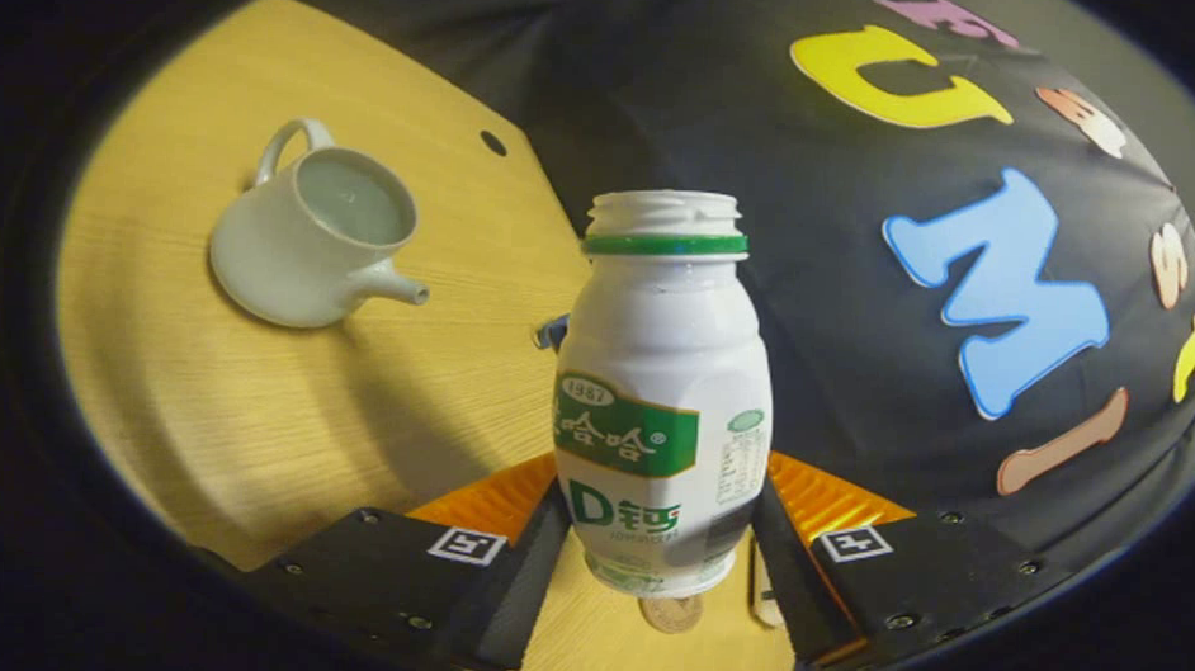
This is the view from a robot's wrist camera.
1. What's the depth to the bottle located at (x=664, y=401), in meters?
0.081
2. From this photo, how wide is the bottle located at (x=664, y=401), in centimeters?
5.4
